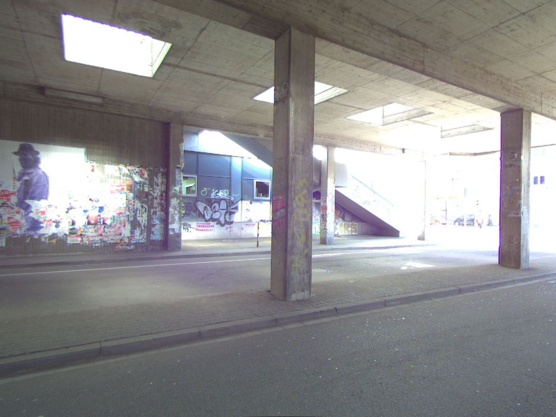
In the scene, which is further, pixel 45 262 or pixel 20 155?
pixel 20 155

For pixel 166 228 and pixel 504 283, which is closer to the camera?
pixel 504 283

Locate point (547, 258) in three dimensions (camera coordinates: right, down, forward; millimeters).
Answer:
(8368, 1472, 10392)

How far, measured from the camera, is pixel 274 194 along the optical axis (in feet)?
17.9

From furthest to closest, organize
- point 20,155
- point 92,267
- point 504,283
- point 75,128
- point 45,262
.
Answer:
point 75,128, point 20,155, point 45,262, point 92,267, point 504,283

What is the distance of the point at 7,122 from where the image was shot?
403 inches

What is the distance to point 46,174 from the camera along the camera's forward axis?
35.1ft

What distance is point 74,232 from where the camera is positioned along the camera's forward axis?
11.1 metres

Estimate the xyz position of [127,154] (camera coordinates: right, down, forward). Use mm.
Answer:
(-5139, -1765, 11811)

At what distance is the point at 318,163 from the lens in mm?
16328

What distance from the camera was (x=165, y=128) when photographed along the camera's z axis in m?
12.5

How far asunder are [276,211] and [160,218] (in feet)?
26.9

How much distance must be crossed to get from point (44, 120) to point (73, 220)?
305 cm

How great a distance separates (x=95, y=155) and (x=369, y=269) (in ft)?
30.5

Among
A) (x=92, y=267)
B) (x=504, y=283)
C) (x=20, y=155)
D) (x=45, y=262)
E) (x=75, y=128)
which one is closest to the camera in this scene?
(x=504, y=283)

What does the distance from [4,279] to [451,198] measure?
185 ft

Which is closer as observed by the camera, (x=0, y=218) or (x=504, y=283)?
(x=504, y=283)

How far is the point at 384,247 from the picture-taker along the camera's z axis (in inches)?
575

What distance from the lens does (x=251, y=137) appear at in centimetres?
1461

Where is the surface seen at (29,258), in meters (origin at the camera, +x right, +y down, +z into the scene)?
(-6.99, 1.34, 9.79)

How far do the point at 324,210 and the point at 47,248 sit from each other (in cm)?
1064

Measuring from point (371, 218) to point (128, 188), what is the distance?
1438 centimetres

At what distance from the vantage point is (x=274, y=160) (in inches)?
213
